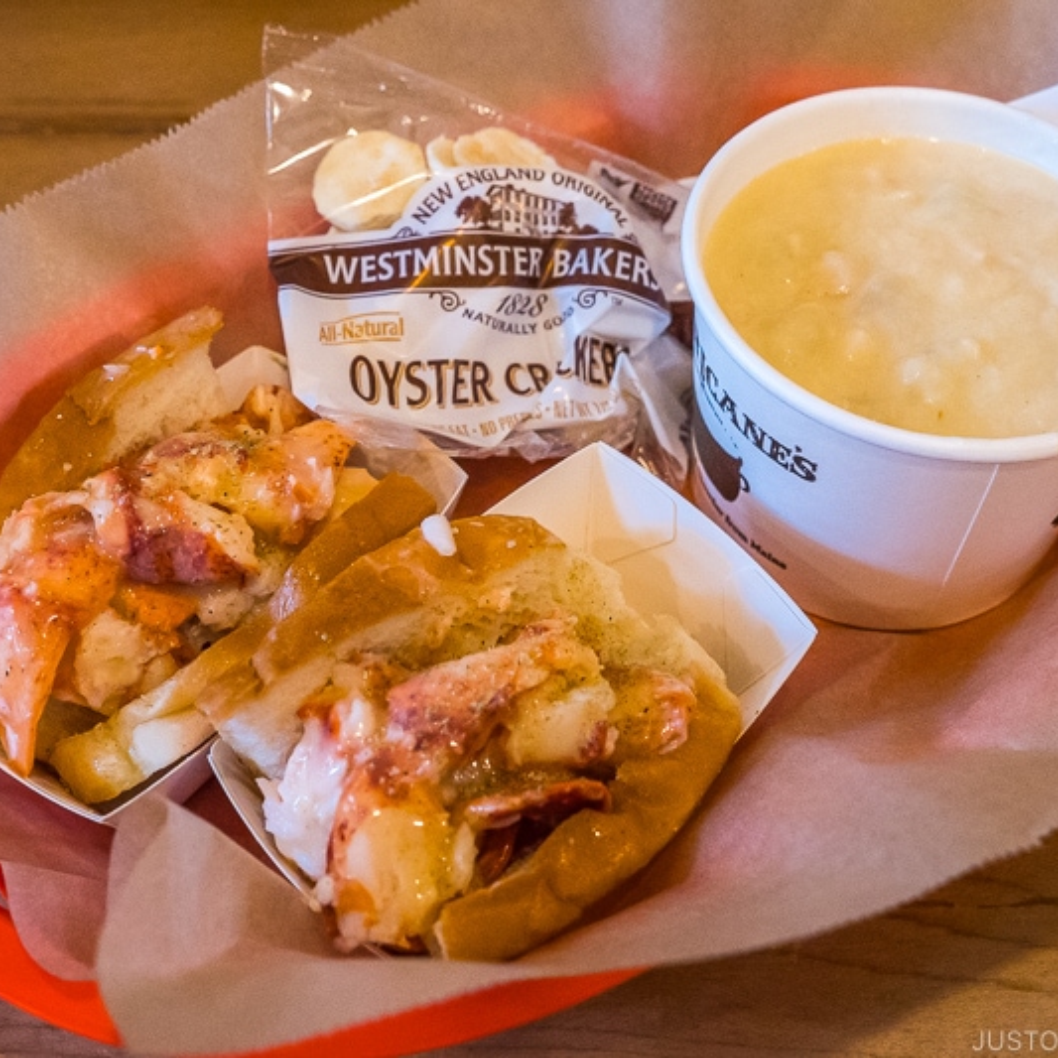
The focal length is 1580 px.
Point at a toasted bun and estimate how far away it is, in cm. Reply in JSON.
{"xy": [471, 624], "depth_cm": 30.7}
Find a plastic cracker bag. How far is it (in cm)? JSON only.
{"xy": [461, 261], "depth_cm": 37.0}
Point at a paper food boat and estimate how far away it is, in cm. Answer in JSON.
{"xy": [652, 582], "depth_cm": 33.8}
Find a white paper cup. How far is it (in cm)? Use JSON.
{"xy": [876, 473], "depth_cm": 30.2}
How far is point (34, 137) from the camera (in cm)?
45.5
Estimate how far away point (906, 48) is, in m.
0.40
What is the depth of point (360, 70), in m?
0.39
